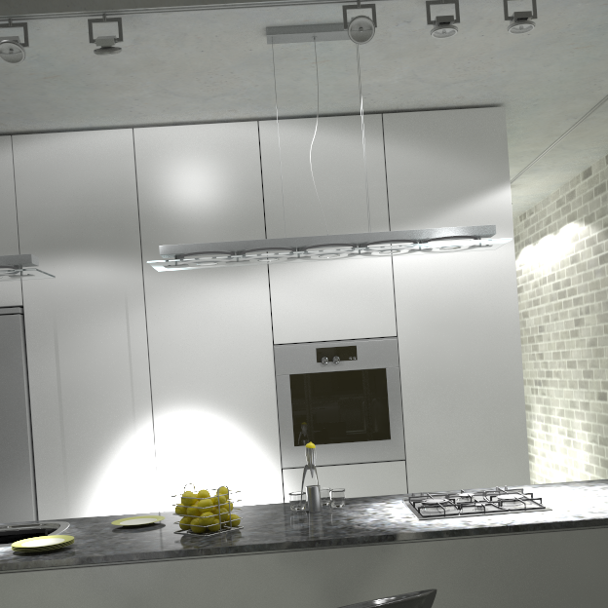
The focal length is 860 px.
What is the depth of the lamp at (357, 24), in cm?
337.8
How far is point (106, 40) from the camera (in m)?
3.314
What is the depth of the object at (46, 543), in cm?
312.4
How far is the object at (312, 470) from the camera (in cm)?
356.0
